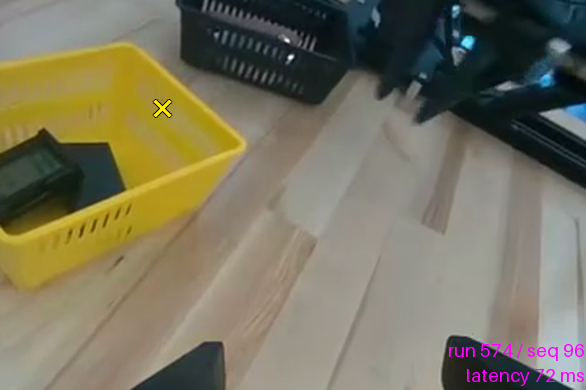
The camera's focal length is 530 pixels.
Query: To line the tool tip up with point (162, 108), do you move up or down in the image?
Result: up
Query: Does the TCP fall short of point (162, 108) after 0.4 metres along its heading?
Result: no
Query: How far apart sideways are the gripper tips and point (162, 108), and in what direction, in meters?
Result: left: 0.096 metres
